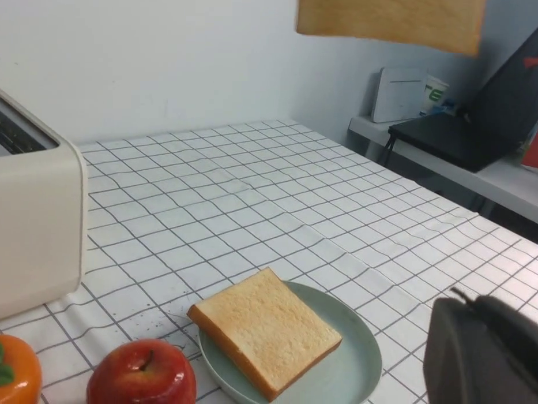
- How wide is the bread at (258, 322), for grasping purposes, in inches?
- about 4.4 in
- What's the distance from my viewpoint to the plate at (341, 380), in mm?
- about 500 mm
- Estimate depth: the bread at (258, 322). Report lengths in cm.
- about 50.4 cm
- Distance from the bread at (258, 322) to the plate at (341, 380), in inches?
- about 3.8 in
